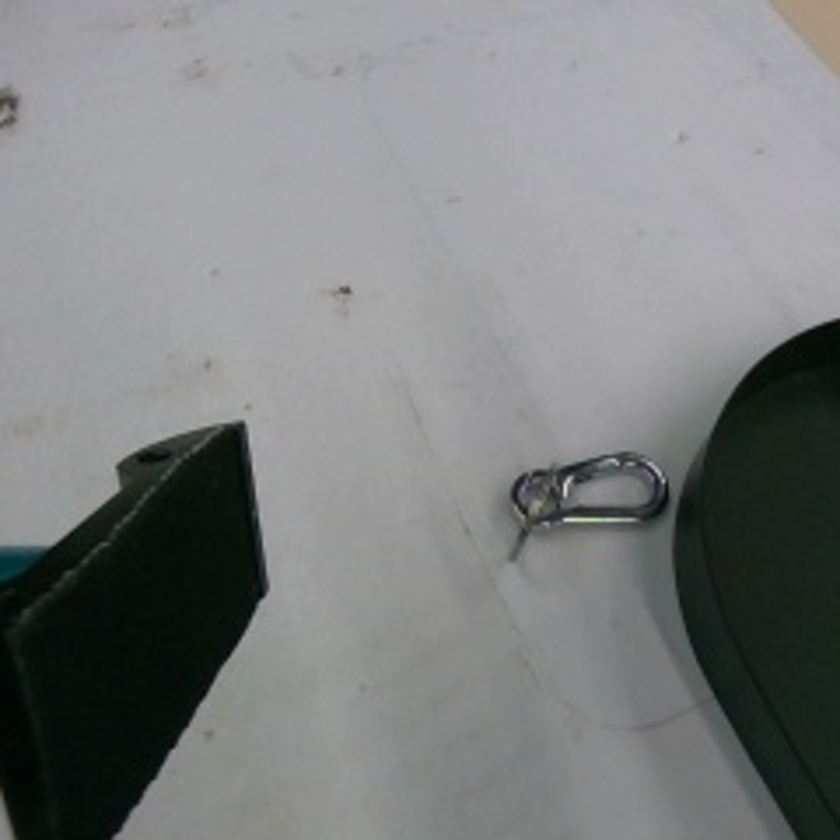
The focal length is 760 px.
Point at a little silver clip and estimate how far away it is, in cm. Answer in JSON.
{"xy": [544, 491], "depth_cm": 22.4}
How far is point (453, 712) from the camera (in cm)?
19.5
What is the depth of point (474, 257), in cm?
26.9
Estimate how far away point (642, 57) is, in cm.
33.6
